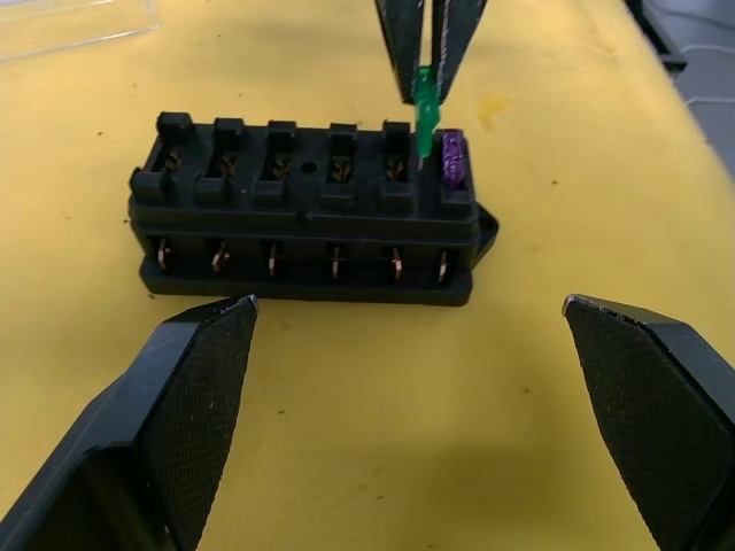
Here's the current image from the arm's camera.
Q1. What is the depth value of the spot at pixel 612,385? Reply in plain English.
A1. About 8.1 cm.

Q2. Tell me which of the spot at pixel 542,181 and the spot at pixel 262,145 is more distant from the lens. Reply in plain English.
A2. The spot at pixel 542,181 is the more distant one.

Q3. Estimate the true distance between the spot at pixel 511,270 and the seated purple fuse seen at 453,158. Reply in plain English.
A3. Best guess: 3.7 cm.

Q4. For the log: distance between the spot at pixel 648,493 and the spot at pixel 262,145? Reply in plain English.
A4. That's roughly 11.7 cm.

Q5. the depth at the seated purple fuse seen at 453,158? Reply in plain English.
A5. About 11.7 cm from the camera.

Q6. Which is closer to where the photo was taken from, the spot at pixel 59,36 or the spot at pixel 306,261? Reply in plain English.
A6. The spot at pixel 306,261 sits closer.

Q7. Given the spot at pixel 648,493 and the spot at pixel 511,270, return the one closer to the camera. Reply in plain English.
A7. The spot at pixel 648,493 is in front.

